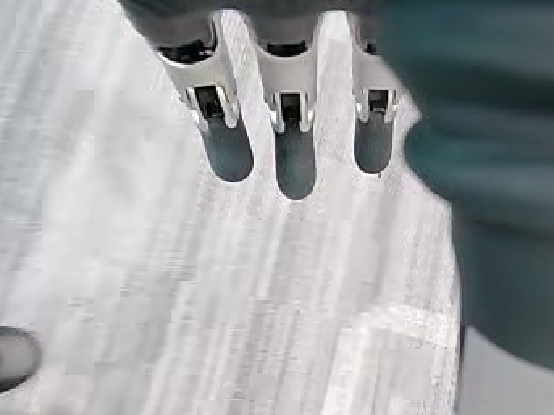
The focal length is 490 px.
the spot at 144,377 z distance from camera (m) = 0.512
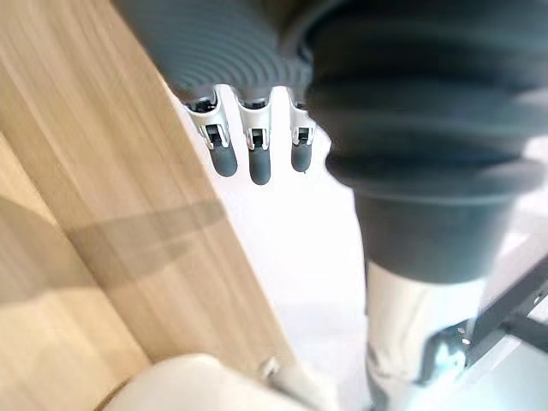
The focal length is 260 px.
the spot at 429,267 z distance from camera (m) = 0.066
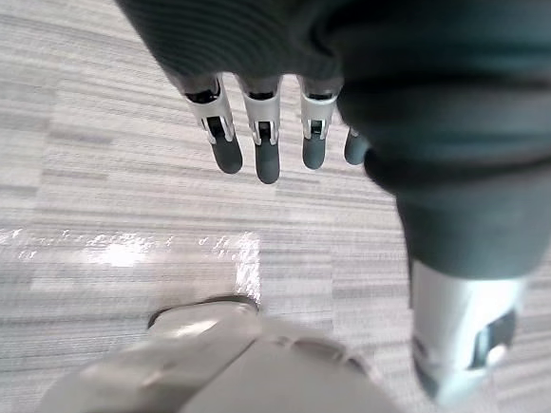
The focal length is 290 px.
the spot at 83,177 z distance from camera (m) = 0.519
